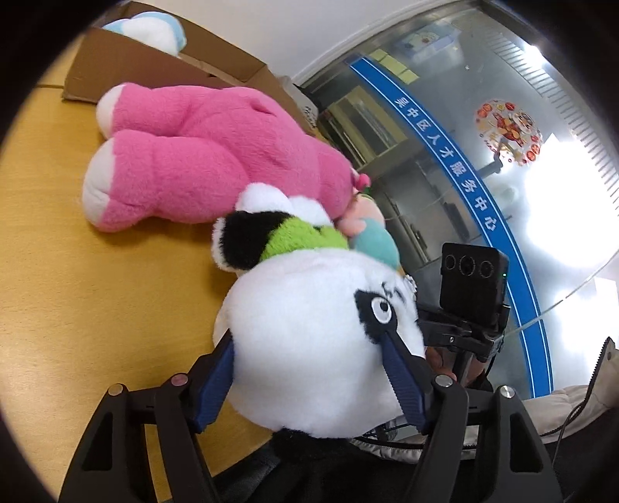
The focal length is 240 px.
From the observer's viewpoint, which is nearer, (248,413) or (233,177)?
(248,413)

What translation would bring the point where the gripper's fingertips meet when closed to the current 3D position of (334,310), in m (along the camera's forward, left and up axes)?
(-0.020, -0.011, 0.015)

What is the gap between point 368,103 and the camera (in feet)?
2.985

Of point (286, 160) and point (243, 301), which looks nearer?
point (243, 301)

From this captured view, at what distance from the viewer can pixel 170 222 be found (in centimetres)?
18.1

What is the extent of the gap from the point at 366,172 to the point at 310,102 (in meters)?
0.392

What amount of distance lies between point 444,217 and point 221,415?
0.930 m

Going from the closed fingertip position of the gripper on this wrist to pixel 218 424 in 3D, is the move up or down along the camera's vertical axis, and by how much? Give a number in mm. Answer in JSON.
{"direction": "down", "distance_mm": 74}

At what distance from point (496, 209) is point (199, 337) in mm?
959

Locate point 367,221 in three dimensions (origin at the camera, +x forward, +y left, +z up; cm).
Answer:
(36.8, -9.1, 7.2)

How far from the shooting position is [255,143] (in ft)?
0.564

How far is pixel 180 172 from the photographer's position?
13.8cm

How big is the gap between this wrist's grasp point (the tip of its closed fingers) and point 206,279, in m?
0.107

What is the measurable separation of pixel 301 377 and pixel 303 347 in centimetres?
1.5

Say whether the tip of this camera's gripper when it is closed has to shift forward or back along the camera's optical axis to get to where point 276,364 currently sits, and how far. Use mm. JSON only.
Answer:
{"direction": "back", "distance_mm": 29}

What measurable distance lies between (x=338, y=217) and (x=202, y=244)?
227mm

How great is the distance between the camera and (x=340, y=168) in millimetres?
306

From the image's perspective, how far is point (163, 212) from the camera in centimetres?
14.7

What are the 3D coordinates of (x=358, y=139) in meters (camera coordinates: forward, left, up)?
(0.957, -0.218, 0.575)

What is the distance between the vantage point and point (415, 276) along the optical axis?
0.856 m

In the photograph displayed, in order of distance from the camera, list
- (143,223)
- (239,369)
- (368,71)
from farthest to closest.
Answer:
(368,71)
(143,223)
(239,369)

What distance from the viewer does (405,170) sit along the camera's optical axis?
2.852 feet

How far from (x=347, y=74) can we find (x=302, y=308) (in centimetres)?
133.7

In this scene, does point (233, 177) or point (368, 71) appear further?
point (368, 71)

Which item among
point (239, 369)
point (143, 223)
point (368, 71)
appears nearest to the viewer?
point (239, 369)

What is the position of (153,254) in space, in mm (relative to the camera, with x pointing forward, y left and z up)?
(156, 121, 10)

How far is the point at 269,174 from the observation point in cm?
19.0
